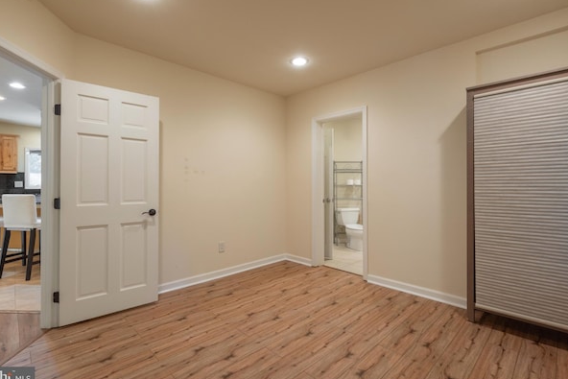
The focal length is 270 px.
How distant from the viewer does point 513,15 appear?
2279 mm

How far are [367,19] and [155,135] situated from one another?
7.37 feet

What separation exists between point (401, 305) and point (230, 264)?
208 centimetres

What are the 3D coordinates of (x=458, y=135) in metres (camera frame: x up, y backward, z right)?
(0.53, -2.69, 1.70)

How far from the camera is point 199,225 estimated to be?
3.29 meters

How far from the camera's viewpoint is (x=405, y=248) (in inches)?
121

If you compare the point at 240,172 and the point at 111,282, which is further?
the point at 240,172

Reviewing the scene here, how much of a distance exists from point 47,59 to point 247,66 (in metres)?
1.87

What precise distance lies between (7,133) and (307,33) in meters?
6.67

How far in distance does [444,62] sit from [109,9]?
10.1 feet

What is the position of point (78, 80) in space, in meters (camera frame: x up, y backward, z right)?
(1.01, -2.41, -1.91)

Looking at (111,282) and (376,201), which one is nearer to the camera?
(111,282)

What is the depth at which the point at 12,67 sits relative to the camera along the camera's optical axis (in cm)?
291

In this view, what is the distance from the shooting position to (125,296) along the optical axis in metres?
2.51

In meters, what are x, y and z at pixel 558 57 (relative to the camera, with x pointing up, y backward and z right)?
(1.09, -2.28, 2.26)

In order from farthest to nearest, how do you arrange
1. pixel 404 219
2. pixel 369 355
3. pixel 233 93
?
pixel 233 93, pixel 404 219, pixel 369 355

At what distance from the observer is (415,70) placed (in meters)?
2.96

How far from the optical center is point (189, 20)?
7.36 ft

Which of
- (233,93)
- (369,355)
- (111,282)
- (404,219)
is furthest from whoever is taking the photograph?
(233,93)

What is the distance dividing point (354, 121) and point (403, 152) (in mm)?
2812

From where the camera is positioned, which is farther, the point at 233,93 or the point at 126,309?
the point at 233,93

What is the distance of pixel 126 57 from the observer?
2.68m

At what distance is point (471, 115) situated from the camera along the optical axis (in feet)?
7.79
